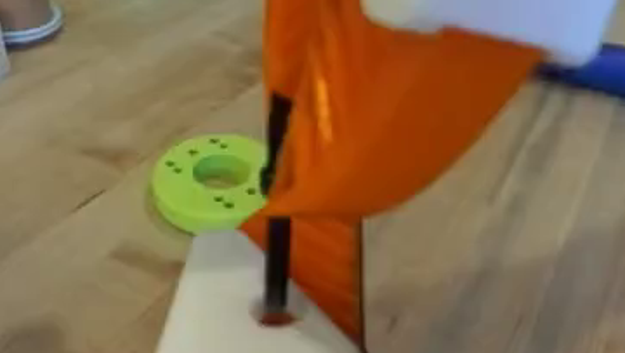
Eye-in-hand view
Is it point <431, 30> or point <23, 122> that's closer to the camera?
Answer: point <431, 30>
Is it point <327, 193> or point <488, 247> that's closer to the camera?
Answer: point <327, 193>
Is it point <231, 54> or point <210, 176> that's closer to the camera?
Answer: point <210, 176>
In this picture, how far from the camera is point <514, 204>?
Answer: 45.0 cm
